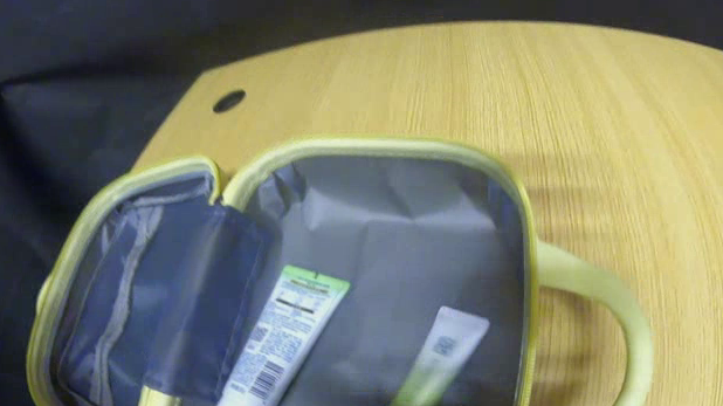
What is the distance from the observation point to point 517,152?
0.312 m

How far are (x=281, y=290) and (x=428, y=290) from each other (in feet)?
0.358

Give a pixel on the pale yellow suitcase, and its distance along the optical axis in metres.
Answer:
(373, 149), 0.265 metres

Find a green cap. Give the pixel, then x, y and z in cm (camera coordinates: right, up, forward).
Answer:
(424, 385), at (4.0, -12.7, 20.4)

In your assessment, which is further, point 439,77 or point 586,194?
point 439,77

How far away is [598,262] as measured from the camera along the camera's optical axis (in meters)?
0.233

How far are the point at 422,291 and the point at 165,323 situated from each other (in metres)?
0.180

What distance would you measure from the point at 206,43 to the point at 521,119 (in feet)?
1.503

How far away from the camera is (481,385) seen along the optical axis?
195mm

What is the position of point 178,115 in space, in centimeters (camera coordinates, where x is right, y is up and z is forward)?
(-29.2, 17.3, 54.4)

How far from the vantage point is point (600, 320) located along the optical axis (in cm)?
20.8

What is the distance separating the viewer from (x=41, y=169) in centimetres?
59.6

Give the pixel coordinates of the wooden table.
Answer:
[713,217]

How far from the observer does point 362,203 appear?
302mm

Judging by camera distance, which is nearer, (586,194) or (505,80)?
(586,194)

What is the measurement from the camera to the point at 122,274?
30.3cm

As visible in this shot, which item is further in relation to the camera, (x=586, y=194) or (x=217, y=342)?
(x=586, y=194)

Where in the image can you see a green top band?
[315,279]

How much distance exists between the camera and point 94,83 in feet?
1.572

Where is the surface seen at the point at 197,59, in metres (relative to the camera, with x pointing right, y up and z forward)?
(-0.255, 0.272, 0.518)

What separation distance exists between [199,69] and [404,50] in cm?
32.9
